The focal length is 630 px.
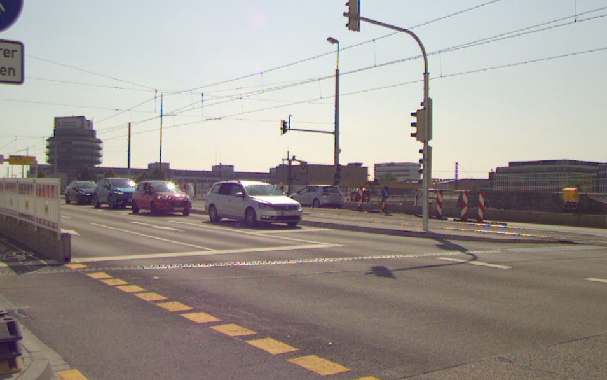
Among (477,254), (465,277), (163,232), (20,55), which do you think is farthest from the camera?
(163,232)

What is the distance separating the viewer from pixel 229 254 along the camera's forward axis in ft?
39.1

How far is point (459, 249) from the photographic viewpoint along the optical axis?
13.1m

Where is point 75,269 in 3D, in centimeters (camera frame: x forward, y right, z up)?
(978, -365, -123)

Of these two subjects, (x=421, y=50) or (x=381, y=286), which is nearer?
(x=381, y=286)

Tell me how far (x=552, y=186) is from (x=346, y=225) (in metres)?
24.1

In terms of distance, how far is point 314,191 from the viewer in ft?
132

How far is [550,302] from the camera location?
7939 millimetres

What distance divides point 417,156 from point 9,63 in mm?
14907

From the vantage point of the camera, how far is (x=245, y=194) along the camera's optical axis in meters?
20.6

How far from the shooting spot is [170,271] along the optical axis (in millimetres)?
9872

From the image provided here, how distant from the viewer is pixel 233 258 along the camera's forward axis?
11.4 meters

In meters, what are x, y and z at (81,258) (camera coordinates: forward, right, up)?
(11.06, -4.04, -1.20)

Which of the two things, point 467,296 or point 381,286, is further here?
point 381,286

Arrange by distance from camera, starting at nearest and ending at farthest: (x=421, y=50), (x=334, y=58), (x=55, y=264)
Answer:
(x=55, y=264), (x=421, y=50), (x=334, y=58)

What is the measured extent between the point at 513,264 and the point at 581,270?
1026 mm

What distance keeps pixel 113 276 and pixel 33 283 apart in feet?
3.80

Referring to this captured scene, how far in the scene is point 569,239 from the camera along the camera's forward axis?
15400 mm

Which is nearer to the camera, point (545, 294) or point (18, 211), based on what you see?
point (545, 294)

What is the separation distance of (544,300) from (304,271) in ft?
11.4

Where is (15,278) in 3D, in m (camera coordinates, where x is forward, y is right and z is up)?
(9.01, -4.30, -1.27)

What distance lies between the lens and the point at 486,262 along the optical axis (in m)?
11.4

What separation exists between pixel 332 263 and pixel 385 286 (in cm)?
210
